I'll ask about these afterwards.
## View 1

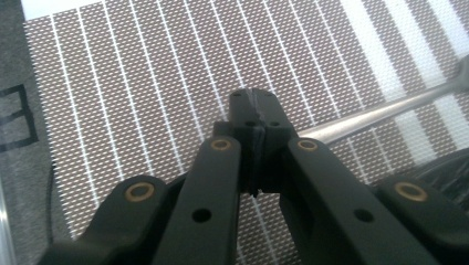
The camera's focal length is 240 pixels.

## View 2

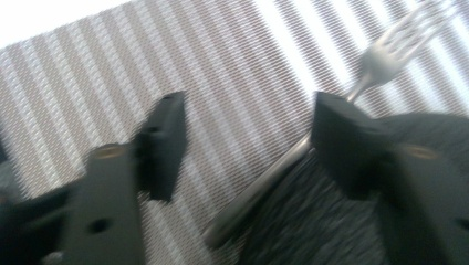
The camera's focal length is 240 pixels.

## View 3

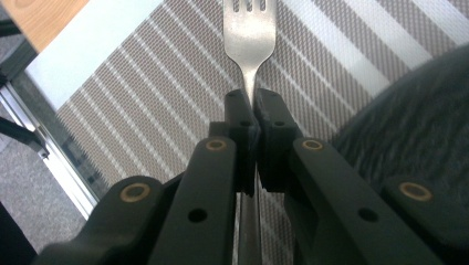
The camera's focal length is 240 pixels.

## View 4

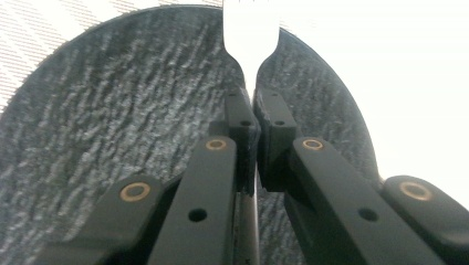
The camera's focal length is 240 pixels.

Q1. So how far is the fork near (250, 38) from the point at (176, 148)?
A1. 2.8 inches

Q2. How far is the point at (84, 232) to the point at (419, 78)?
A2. 8.3 inches

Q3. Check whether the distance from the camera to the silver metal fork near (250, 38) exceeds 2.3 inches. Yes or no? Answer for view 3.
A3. yes

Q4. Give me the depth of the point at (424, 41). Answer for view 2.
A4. 6.0 inches

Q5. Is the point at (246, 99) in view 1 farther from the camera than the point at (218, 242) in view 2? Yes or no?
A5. no

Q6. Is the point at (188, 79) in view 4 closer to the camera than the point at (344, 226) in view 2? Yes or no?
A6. no

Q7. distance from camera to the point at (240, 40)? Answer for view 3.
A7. 4.7 inches

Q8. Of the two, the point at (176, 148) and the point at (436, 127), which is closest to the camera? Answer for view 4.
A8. the point at (176, 148)

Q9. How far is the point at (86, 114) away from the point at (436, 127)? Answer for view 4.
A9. 8.9 inches

